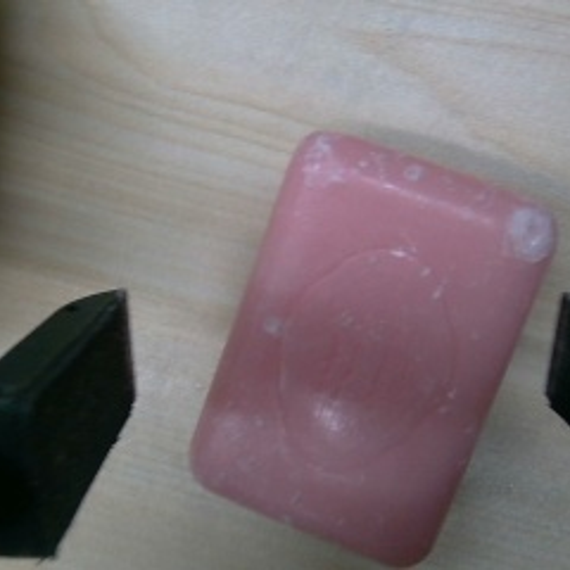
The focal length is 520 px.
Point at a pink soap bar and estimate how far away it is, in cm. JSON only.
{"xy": [407, 250], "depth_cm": 9.5}
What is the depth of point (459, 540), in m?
0.127
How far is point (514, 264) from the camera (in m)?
0.093
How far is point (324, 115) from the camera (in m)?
0.124
